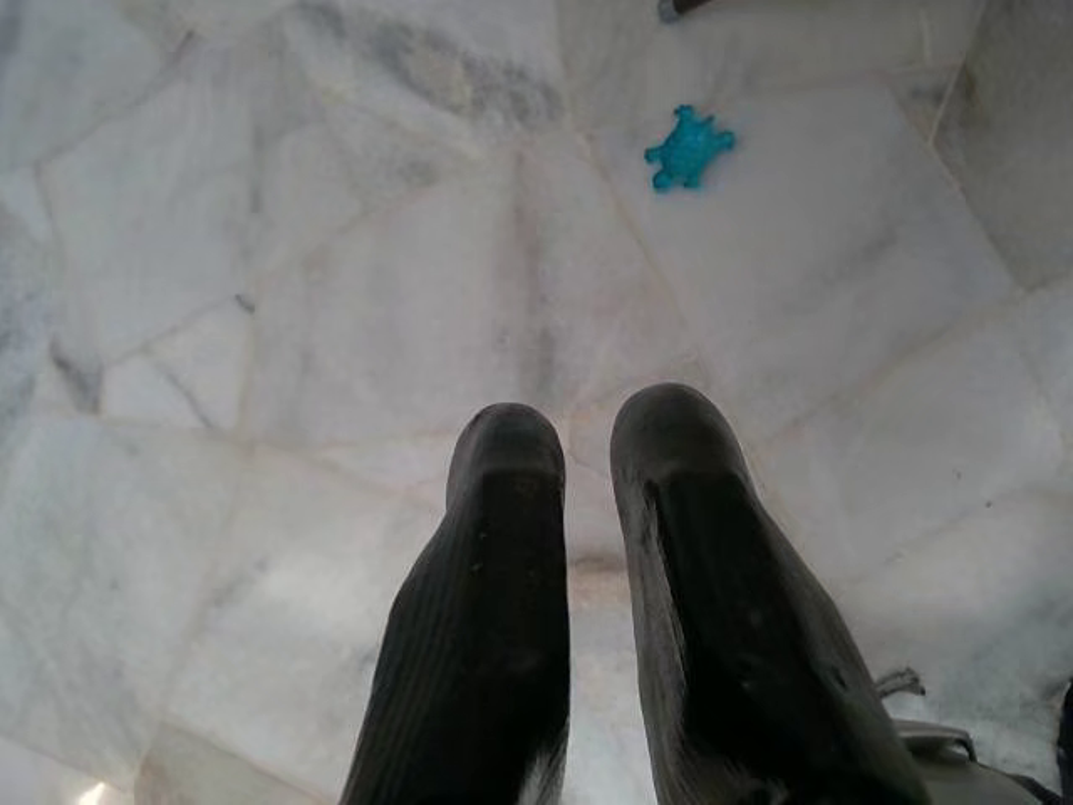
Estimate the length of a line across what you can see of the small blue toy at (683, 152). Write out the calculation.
True size ~ 9.2 cm
Opposite edges: (654, 186), (713, 118)
Size in pixels = sqrt((713 - 654)**2 + (186 - 118)**2) = 90 px
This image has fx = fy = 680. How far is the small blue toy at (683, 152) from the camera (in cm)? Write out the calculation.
Distance from the camera = focal length * true size / size in pixels = 680 * 9.2 / 90 = 69.5 cm
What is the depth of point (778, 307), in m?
0.670
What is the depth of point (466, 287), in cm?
74.4
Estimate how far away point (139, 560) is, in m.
0.790
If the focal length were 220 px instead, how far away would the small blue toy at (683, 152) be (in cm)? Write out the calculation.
Distance from the camera = focal length * true size / size in pixels = 220 * 9.2 / 90 = 22.5 cm
